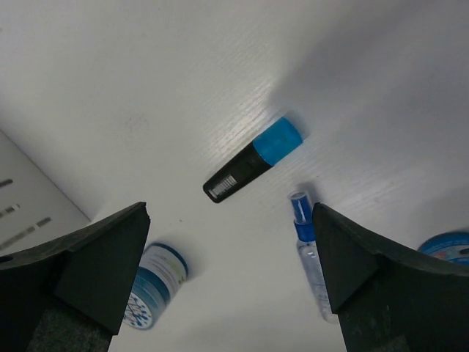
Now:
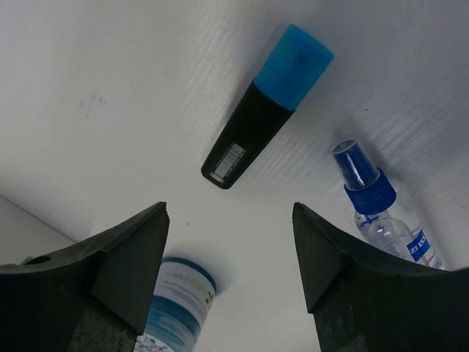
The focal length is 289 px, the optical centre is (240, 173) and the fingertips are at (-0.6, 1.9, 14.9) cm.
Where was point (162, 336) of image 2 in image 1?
[143, 297]
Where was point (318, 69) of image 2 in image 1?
[292, 146]
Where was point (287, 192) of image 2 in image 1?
[257, 215]
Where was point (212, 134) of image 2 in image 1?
[217, 165]
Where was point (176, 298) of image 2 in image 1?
[158, 273]
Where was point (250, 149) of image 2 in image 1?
[239, 182]
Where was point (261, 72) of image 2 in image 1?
[258, 138]
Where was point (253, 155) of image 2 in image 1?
[240, 186]
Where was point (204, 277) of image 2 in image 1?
[181, 264]
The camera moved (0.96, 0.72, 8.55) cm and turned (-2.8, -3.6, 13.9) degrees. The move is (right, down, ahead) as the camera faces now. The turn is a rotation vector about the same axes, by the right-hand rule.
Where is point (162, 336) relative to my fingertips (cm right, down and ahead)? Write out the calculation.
Match in image 1: (143, 297)
Lens distortion: small
With the camera's turn undone = (143, 297) rotated by (2.8, 3.6, -13.9) degrees = (194, 296)
Disparity in y = 296 - 336 = -40 px
Pixels from centre = 296 - 173 = 123 px
Depth = (focal length · move down - pixels from centre · move ahead) / disparity = (289 · 0.72 - 123 · 8.55) / (-40) = (208.08 - 1051.65) / (-40) = -843.57 / (-40) = 21.1 cm
Right of the camera = (x - centre x) · depth / focal length = (162 - 240) · 21.1 / 289 = -5.7 cm
Down from the camera = (y - centre y) · depth / focal length = (336 - 173) · 21.1 / 289 = 11.9 cm
From the fingertips = (right, down, depth) - fingertips = (-5.7, 11.9, 21.1) - (-0.6, 1.9, 14.9) = (-5.1, 10.0, 6.2) cm
Between the fingers? no
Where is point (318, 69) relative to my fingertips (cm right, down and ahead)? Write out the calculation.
Match in image 1: (292, 146)
Lens distortion: small
With the camera's turn undone = (292, 146) rotated by (2.8, 3.6, -13.9) degrees = (301, 117)
Disparity in y = 117 - 69 = 48 px
Pixels from centre = 117 - 173 = -56 px
Depth = (focal length · move down - pixels from centre · move ahead) / disparity = (289 · 0.72 - (-56) · 8.55) / 48 = (208.08 - (-478.8)) / 48 = 686.88 / 48 = 14.3 cm
Right of the camera = (x - centre x) · depth / focal length = (318 - 240) · 14.3 / 289 = 3.9 cm
Down from the camera = (y - centre y) · depth / focal length = (69 - 173) · 14.3 / 289 = -5.1 cm
From the fingertips = (right, down, depth) - fingertips = (3.9, -5.1, 14.3) - (-0.6, 1.9, 14.9) = (4.5, -7.0, -0.6) cm
Between the fingers? no
